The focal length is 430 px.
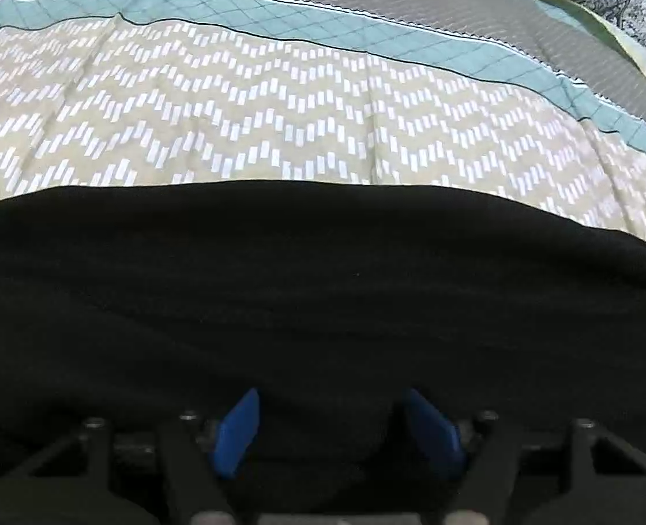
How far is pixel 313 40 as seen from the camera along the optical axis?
0.325 metres

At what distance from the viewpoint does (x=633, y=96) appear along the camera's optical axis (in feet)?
1.461

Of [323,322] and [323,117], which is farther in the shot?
[323,117]

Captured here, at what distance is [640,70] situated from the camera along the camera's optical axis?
0.512 m

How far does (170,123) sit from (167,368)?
6.40 inches

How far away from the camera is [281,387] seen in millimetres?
143

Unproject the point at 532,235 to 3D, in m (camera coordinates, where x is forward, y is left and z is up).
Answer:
(0.181, -0.096, 0.014)

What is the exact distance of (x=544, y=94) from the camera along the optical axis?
35.1 centimetres

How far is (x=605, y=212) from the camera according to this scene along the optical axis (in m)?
0.275

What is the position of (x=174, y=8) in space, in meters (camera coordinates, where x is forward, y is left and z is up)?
(0.317, 0.132, 0.227)

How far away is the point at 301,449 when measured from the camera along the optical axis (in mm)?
138

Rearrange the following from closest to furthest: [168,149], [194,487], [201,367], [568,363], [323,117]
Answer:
[194,487]
[201,367]
[568,363]
[168,149]
[323,117]

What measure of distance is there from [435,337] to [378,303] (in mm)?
26

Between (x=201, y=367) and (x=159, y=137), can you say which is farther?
(x=159, y=137)

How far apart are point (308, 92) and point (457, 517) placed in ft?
0.912

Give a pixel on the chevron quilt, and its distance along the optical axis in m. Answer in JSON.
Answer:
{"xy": [236, 118], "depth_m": 0.256}

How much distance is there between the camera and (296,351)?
15.1 cm

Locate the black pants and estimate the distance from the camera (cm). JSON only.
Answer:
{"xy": [329, 291], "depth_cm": 16.3}

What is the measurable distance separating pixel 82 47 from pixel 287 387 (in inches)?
11.80
